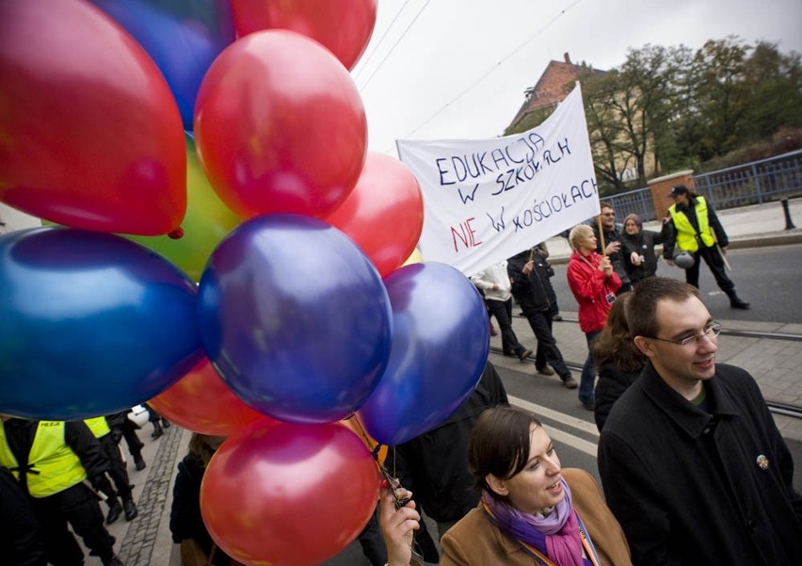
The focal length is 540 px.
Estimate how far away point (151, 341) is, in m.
0.684
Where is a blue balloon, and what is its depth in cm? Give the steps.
Pixel: (296, 319)
Edges: (247, 221), (344, 415)
Size in pixels = sqrt((344 - 247)^2 + (415 - 221)^2) = 217 px
Actual size ≈ 27.1 cm
Distance from the camera = focal length * actual size / size in pixels = 540 * 27.1 / 217 = 67.4 cm
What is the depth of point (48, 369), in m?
0.629
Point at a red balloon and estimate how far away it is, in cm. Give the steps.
Pixel: (280, 126)
Edges: (251, 34), (308, 215)
Size in pixels = sqrt((308 - 251)^2 + (215 - 34)^2) = 190 px
Actual size ≈ 24.5 cm
Distance from the camera = focal length * actual size / size in pixels = 540 * 24.5 / 190 = 69.6 cm
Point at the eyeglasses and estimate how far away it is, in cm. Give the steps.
Pixel: (696, 338)
Edges: (647, 337), (720, 330)
Size in pixels = sqrt((720 - 647)^2 + (337 - 330)^2) = 73 px
Actual size ≈ 14.1 cm
Distance from the camera = focal length * actual size / size in pixels = 540 * 14.1 / 73 = 104.3 cm
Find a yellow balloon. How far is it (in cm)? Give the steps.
Pixel: (195, 222)
Edges: (184, 271), (193, 141)
Size in pixels = sqrt((193 - 184)^2 + (271 - 141)^2) = 130 px
Actual size ≈ 20.2 cm
Distance from the camera = focal length * actual size / size in pixels = 540 * 20.2 / 130 = 83.9 cm
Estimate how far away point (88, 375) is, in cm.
65.3
